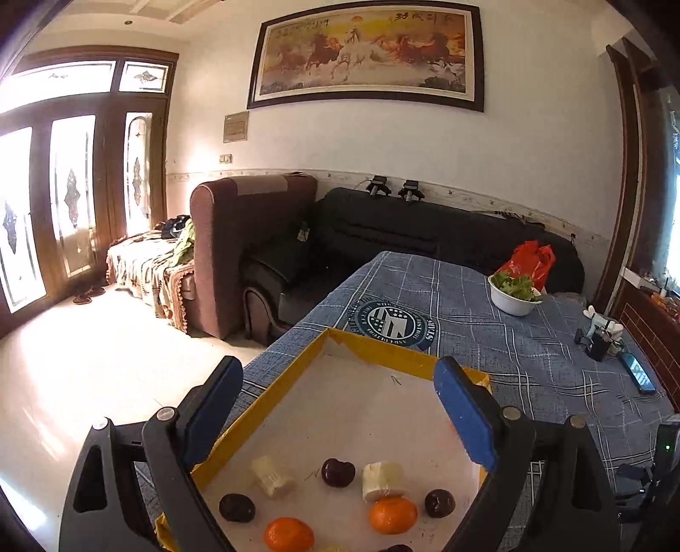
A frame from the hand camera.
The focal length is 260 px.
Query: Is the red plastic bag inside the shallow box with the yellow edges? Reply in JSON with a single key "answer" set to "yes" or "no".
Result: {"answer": "no"}
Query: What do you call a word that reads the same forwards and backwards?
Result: It's called a palindrome, such as "level".
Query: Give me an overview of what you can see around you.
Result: I'm in a living room with a dark sofa along the wall, a large framed picture of horses above it, and wooden doors with glass panels on the left. In front of me is a table with a blue-grey patterned cloth, holding a white bowl of leafy greens and a shallow box with yellow edges. The box has orange fruits, dark round fruits and pale chunks in it, and my two gripper arms reach in from the bottom of the view.
Query: Relative to the spot at pixel (315, 395), how far back does the shallow yellow-rimmed tray at (374, 346) sit? Reply in plain English.
Result: Just about 5.2 cm.
Query: The spot at pixel (318, 158) is it farther from camera than the spot at pixel (479, 322)? Return a boolean.
Result: true
Query: Farther one, the spot at pixel (555, 359) or the spot at pixel (407, 226)? Reply in plain English.
Result: That would be the spot at pixel (407, 226).
Query: Along the viewing direction, how far away is the spot at pixel (447, 470)? Reply in plain English.
Result: Close to 19.7 cm.
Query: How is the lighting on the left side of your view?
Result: It's very bright there, with daylight overexposing the door glass and glaring off the floor.
